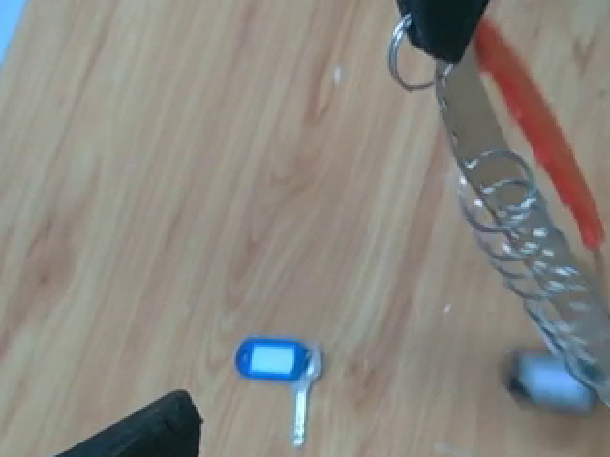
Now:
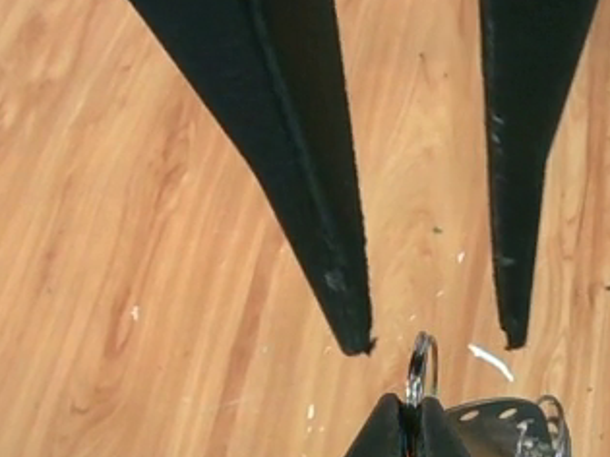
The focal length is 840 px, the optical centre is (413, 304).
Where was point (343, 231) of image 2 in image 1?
moved
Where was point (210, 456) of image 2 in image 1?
[412, 235]
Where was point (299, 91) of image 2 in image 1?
moved
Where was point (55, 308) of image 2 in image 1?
[255, 71]
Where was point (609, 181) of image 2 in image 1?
out of view
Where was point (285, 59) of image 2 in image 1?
moved
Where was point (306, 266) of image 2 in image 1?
moved
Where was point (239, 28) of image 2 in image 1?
moved
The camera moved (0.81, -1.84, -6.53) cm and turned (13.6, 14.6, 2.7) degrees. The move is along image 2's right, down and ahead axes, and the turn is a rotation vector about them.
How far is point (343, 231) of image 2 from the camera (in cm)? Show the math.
Match in image 1: it moved, so can't triangulate
Estimated depth ≈ 11.9 cm
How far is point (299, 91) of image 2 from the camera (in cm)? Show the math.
Match in image 1: it moved, so can't triangulate
Estimated depth ≈ 10.5 cm
